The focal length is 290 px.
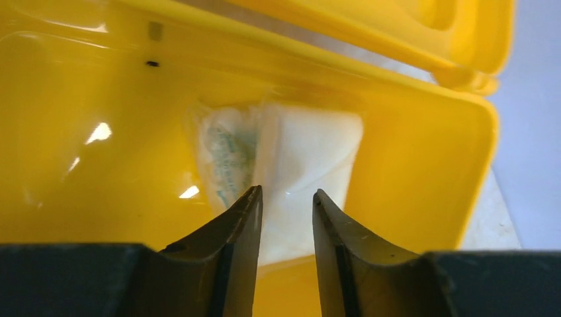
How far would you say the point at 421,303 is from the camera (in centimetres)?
3.6

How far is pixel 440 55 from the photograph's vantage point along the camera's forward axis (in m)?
0.122

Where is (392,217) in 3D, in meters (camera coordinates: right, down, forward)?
(0.064, 0.035, 0.171)

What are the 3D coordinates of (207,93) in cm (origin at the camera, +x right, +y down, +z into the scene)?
(-4.9, -4.1, 18.1)

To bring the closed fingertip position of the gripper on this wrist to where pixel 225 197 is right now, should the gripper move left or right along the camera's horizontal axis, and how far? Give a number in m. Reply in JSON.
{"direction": "left", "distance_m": 0.036}

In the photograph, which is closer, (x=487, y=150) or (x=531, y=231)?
(x=487, y=150)

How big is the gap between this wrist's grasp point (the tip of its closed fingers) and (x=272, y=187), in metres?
0.012

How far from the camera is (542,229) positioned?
443 mm

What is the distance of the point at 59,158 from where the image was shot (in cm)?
15.6

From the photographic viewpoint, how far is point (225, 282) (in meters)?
0.066

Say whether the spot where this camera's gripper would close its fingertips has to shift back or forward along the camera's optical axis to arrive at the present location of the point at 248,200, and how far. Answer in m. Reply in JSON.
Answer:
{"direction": "back", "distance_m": 0.027}

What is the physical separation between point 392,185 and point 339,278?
11.0cm

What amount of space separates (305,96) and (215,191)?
9.1 centimetres

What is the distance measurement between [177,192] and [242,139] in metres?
0.058

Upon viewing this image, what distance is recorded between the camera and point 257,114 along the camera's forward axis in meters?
0.192

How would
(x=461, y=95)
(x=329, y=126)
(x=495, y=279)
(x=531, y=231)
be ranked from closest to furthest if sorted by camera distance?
1. (x=495, y=279)
2. (x=461, y=95)
3. (x=329, y=126)
4. (x=531, y=231)

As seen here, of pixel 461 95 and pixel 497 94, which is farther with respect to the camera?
pixel 497 94

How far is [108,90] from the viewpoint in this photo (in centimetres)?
15.7

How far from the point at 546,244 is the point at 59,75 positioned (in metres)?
0.672

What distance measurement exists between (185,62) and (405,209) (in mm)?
155

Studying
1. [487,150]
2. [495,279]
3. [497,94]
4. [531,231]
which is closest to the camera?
[495,279]

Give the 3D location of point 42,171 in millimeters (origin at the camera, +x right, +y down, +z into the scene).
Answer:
(-132, 7, 154)

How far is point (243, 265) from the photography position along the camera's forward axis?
0.300ft

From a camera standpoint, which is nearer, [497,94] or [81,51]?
[81,51]

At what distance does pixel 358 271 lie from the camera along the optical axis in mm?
56

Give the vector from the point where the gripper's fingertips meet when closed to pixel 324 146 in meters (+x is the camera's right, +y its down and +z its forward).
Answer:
(0.023, -0.026, 0.019)

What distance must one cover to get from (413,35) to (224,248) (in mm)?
106
